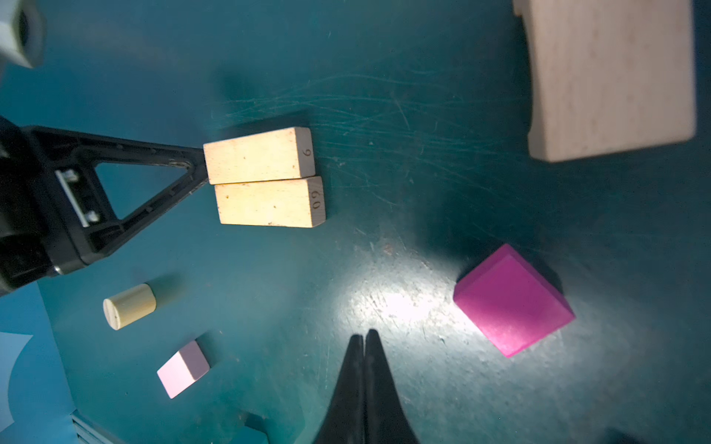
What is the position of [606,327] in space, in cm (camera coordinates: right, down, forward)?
(9.6, 4.5, 9.7)

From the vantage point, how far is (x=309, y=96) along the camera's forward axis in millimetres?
136

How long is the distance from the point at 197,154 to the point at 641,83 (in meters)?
0.20

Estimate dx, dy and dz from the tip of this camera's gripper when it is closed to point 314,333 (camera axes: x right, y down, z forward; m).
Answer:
(-0.028, 0.029, 0.071)

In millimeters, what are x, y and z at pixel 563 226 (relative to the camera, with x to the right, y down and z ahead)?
(80, 8, 98)

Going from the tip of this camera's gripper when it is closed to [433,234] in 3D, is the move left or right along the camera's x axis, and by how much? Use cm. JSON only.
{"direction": "right", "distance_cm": 3.7}

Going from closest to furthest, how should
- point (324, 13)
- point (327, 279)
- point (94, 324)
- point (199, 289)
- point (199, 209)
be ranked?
1. point (324, 13)
2. point (327, 279)
3. point (199, 209)
4. point (199, 289)
5. point (94, 324)

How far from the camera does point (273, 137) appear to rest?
0.13 m

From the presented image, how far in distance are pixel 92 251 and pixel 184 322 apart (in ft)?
0.50

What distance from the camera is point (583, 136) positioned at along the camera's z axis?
7.1cm

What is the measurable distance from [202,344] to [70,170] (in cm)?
17.8

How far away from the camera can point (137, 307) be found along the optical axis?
241 millimetres

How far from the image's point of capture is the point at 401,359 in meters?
0.14

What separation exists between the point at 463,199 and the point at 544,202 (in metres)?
0.03

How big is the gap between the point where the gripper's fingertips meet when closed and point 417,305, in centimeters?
4.8

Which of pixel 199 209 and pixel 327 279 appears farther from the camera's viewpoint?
pixel 199 209

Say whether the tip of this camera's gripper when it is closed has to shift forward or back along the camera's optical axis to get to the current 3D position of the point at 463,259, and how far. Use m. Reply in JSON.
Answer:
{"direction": "forward", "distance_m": 0.022}

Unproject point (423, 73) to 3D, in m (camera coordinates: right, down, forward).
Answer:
(0.029, -0.054, 0.110)

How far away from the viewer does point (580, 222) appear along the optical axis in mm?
95

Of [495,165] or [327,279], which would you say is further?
[327,279]

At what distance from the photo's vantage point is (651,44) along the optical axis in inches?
2.45

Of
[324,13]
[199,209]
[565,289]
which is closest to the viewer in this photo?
[565,289]

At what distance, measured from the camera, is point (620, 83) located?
6.6 centimetres

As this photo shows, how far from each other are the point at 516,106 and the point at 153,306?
0.34 m

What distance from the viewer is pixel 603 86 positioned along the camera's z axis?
0.220ft

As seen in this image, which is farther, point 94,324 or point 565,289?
point 94,324

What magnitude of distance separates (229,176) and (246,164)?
1.8 centimetres
